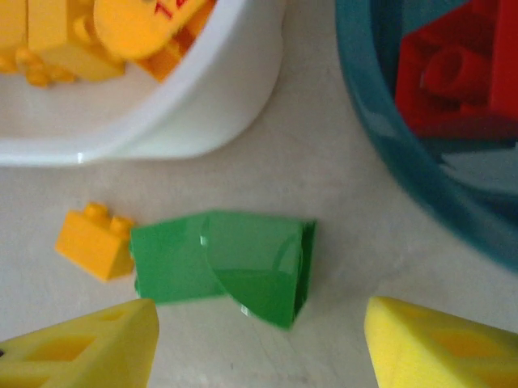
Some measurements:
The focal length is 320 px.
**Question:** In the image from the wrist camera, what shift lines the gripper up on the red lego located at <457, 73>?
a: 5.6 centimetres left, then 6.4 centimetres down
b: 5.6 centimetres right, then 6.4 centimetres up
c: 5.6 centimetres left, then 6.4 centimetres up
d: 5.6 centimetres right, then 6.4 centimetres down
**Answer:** b

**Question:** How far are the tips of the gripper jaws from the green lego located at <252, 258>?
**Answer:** 1.7 centimetres.

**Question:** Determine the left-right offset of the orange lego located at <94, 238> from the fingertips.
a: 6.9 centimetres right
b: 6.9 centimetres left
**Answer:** b

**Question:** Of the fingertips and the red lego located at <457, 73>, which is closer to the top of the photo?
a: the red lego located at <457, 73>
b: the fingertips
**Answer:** a

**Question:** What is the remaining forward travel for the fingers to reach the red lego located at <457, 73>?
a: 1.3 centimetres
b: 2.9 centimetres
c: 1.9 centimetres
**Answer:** b

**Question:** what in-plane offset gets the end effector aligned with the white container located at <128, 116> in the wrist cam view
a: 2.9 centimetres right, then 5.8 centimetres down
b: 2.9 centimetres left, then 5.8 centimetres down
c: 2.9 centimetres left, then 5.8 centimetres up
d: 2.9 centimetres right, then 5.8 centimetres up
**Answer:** c

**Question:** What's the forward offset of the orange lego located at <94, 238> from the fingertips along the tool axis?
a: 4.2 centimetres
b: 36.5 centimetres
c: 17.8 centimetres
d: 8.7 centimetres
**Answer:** a

